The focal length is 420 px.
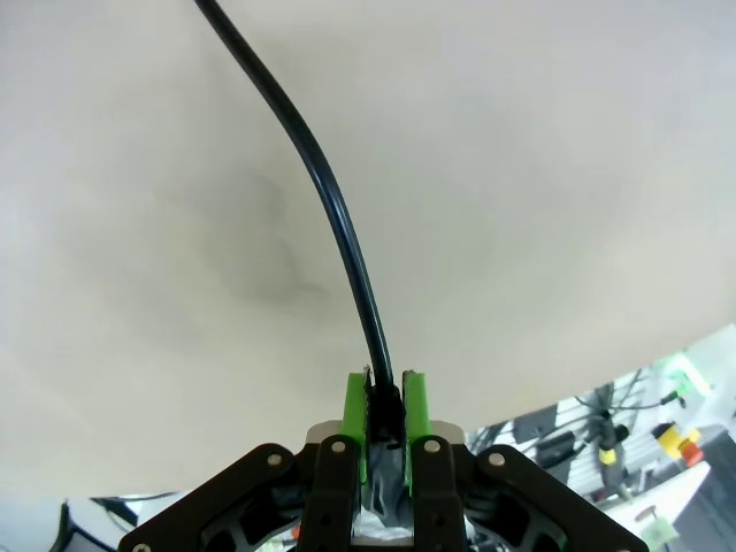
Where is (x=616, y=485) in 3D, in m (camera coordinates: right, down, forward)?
(0.460, 0.371, 0.614)

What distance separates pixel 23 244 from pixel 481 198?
26.0 centimetres

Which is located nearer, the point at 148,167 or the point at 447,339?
the point at 148,167

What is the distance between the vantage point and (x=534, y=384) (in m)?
0.280

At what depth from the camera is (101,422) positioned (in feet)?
0.824

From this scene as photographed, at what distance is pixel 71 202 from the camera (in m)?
0.177

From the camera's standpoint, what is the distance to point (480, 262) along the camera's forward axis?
225 mm

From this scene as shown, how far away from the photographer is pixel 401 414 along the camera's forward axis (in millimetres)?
135

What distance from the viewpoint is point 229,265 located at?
20.7 centimetres

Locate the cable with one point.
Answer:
[335,219]

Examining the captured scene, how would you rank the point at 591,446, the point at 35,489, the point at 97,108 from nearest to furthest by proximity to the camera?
the point at 97,108 → the point at 35,489 → the point at 591,446

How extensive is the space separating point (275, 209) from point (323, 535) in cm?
15.5

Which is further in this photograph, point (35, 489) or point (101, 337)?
point (35, 489)

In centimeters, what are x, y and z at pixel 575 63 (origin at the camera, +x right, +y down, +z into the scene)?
(10.6, -11.4, 17.5)

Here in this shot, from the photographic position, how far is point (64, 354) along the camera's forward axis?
22.0 centimetres

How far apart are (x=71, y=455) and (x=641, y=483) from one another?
0.946 meters

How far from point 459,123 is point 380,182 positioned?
48 millimetres

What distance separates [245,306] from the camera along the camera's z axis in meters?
0.220
